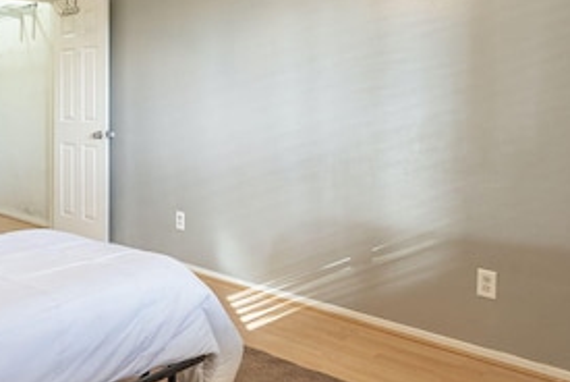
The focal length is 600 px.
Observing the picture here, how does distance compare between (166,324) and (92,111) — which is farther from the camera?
(92,111)

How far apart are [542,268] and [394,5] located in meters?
1.40

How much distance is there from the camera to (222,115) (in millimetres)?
3968

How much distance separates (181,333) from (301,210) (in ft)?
5.93

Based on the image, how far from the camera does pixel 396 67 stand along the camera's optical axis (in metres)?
3.27

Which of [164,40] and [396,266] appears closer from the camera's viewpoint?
[396,266]

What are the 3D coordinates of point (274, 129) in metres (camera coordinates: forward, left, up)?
(3.75, 0.08, 0.38)

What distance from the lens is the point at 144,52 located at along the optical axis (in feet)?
14.1

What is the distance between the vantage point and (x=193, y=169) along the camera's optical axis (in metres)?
4.17

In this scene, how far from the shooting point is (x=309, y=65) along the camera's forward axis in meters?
3.55

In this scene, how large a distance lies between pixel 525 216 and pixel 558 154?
313 millimetres

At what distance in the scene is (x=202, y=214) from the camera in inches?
165

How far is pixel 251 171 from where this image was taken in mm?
3903

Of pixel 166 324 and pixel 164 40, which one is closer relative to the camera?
pixel 166 324

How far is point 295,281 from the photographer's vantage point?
3823 millimetres

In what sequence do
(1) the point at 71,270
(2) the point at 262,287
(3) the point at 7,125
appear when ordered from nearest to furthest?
(1) the point at 71,270
(2) the point at 262,287
(3) the point at 7,125

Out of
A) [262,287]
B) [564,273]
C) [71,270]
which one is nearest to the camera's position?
[71,270]

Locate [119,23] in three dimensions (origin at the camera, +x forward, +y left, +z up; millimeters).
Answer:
(4392, 1273, 1282)

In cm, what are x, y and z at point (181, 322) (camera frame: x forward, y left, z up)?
(199, 34, -42)

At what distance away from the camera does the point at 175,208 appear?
14.2 feet

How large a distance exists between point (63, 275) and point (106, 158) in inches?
108

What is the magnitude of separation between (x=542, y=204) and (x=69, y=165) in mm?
3338

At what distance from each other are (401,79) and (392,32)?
253 mm
